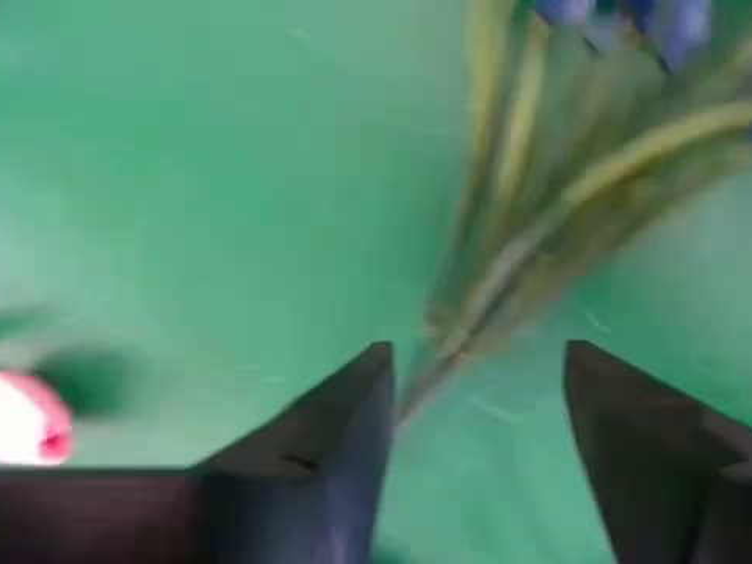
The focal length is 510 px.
**lateral/vertical alignment correction for the pink tulip at (2, 415)
[A] left: 6.8 inches / down: 2.4 inches [B] right: 6.8 inches / down: 2.4 inches [C] left: 6.8 inches / up: 2.4 inches [D] right: 6.8 inches / up: 2.4 inches**
A

**tcp to the pink tulip at (2, 415) along the approach axis, how far
[A] 1.1 inches [B] 1.7 inches [C] 2.5 inches [D] 3.8 inches**
C

